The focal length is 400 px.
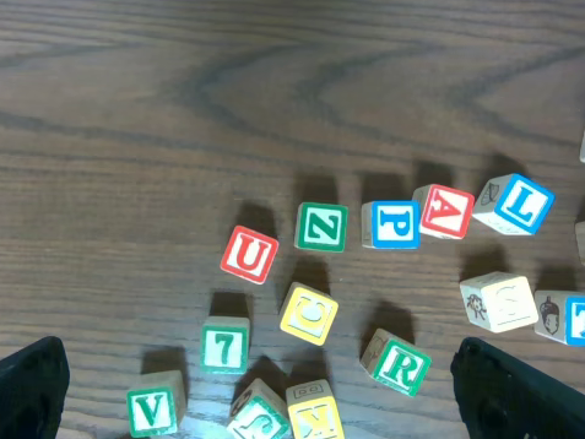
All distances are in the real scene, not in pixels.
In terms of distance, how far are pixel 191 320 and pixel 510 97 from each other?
0.281 metres

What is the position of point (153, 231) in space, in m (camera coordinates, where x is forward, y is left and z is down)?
(0.280, 0.101, 0.008)

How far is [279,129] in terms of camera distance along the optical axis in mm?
290

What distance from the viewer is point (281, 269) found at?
286 mm

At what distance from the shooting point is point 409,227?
10.30 inches

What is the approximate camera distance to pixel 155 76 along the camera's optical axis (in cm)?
28.5

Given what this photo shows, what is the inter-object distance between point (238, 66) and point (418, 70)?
0.132 meters

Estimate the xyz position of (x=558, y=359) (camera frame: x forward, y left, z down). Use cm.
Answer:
(29.6, -18.7, 9.9)

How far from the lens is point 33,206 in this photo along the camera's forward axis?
275 millimetres

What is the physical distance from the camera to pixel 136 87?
284 mm

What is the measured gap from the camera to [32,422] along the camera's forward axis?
0.078 m

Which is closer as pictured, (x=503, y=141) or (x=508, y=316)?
(x=508, y=316)

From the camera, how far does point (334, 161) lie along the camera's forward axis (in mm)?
292

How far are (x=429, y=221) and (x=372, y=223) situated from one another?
3.7 cm

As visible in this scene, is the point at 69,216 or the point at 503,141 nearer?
the point at 69,216

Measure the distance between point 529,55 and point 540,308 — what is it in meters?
0.182

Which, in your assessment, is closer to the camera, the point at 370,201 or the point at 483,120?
the point at 370,201

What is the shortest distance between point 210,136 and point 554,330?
26.7cm

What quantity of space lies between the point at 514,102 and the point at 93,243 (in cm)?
32.2

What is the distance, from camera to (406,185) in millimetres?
294

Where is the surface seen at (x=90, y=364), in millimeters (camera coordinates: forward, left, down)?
(273, 146, 105)
